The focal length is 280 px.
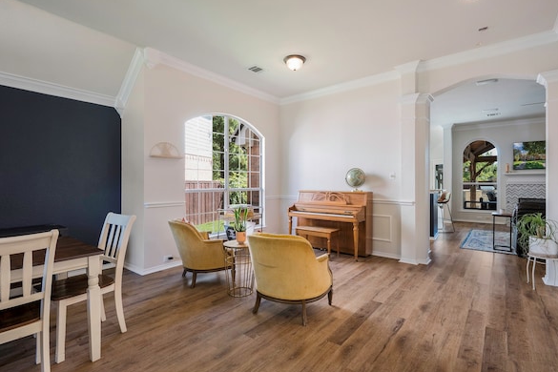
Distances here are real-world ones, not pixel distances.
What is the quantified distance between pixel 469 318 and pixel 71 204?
5.02 metres

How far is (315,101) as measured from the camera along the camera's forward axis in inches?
219

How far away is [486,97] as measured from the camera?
221 inches

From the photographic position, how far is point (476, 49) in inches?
145

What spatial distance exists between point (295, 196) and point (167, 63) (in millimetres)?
3330

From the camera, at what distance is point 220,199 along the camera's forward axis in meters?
5.19

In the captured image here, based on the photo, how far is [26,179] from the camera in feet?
12.0

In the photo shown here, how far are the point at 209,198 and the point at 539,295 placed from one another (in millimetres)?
4698

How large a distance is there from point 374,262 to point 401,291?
3.71ft

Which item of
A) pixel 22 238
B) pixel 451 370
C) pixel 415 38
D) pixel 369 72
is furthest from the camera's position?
pixel 369 72

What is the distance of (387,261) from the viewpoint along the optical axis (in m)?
4.36

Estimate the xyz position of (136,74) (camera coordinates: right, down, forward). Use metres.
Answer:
(-2.05, -1.61, 4.08)

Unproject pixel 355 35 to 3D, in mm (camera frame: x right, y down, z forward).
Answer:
(951, -1865, 3395)

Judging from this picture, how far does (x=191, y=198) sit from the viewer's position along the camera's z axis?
470 cm

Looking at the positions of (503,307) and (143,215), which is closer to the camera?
(503,307)

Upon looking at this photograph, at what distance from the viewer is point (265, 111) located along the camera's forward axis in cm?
584

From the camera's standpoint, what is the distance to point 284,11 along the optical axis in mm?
2948

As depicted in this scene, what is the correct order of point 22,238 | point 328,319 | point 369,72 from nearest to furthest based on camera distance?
point 22,238 < point 328,319 < point 369,72

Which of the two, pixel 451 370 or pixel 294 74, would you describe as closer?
pixel 451 370

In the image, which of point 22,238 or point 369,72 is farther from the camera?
point 369,72

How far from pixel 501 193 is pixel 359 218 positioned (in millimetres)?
5991

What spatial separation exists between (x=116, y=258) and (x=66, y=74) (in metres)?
2.90

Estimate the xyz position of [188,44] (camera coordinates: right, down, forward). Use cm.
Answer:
(-119, -188, 371)
